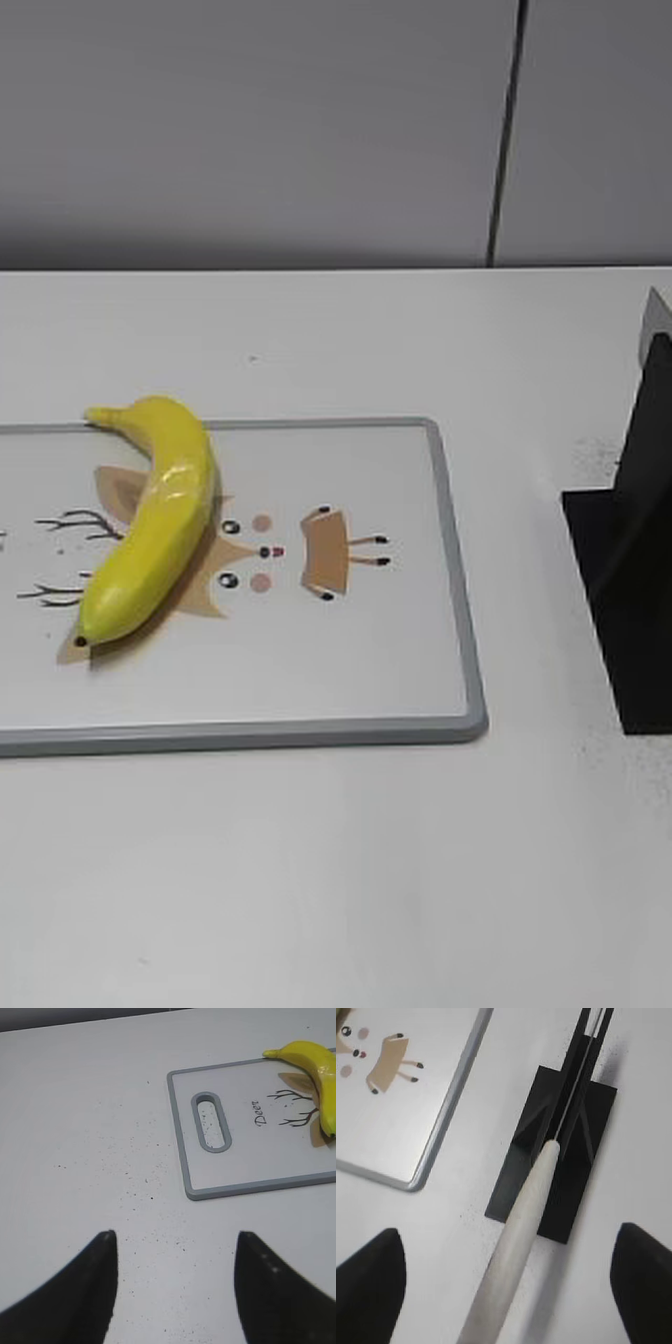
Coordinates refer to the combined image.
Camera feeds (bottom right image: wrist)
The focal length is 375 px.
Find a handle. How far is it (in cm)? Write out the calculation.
Pixel: (512, 1262)
Edge pixels: (496, 1246), (527, 1259)
Span in the image = √((527 − 496)² + (1259 − 1246)²) = 34 px
True span ≈ 1.7 cm
Depth = focal length × true span ÷ span in the image = 375 × 1.7 ÷ 34 = 18.8 cm
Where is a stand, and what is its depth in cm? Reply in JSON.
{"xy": [574, 1123], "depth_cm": 22.4}
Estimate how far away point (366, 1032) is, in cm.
36.9
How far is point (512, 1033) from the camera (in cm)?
37.0
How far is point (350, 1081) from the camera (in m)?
0.361
